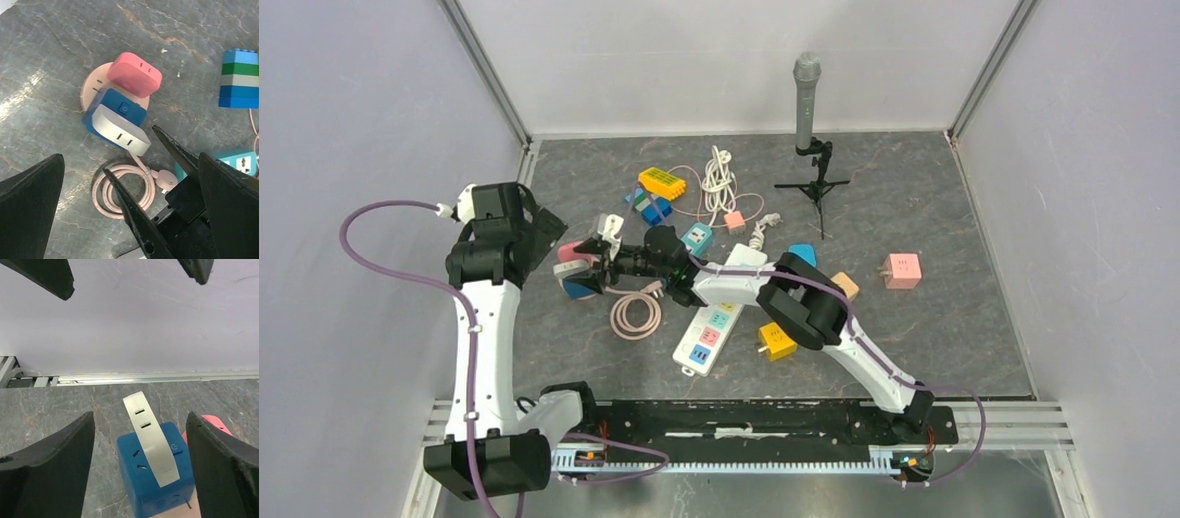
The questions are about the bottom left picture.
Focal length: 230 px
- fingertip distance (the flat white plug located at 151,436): 16 millimeters
